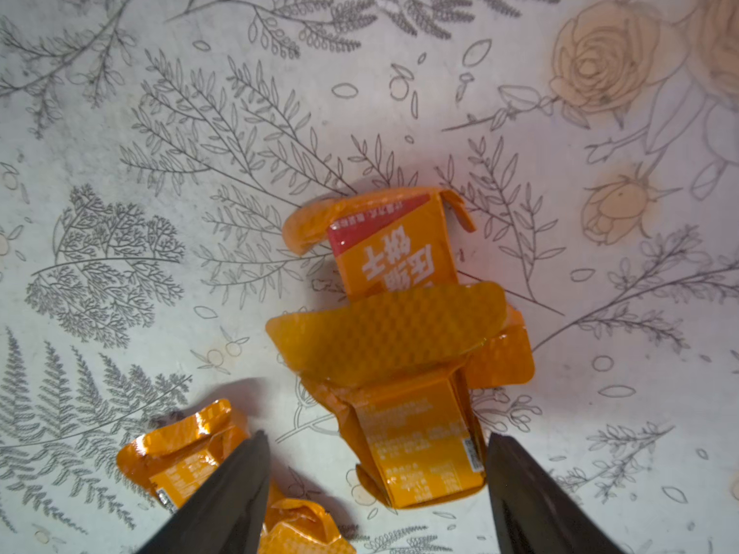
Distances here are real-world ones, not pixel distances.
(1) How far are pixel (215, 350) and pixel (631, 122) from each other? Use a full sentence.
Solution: The distance separating pixel (215, 350) and pixel (631, 122) is roughly 15.8 centimeters.
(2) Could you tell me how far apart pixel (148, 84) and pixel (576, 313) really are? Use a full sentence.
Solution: The straight-line distance between pixel (148, 84) and pixel (576, 313) is 16.0 centimeters.
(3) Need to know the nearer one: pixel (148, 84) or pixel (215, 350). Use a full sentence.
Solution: Between pixel (215, 350) and pixel (148, 84), the nearer to the camera turns out to be pixel (148, 84).
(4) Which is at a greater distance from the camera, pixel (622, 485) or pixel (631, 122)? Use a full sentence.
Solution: As for pixel (622, 485) and pixel (631, 122), the farther away is pixel (622, 485).
